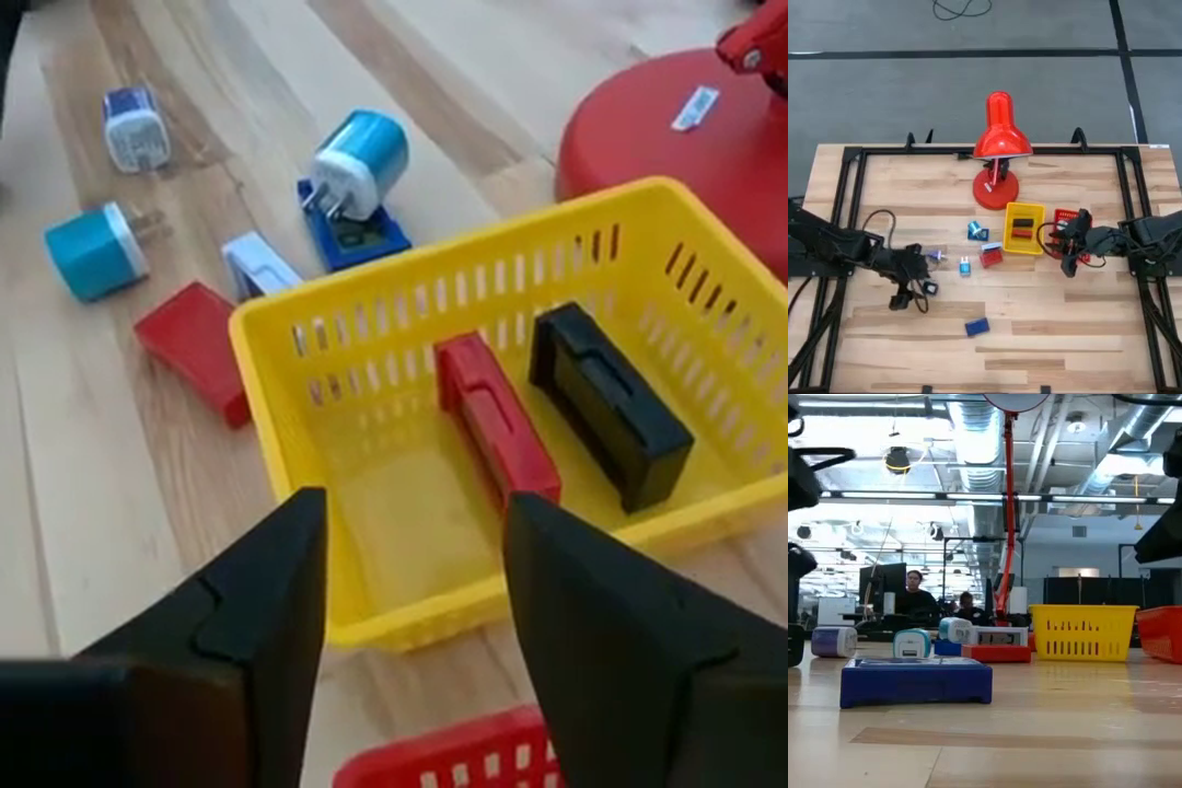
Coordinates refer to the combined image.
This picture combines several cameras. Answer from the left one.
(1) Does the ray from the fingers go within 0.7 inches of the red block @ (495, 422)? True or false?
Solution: False
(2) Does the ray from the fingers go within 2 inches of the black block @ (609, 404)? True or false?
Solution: False
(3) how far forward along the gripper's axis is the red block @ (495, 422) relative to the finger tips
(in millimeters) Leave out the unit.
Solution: 100
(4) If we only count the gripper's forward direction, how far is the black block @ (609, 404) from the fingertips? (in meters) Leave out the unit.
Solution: 0.102
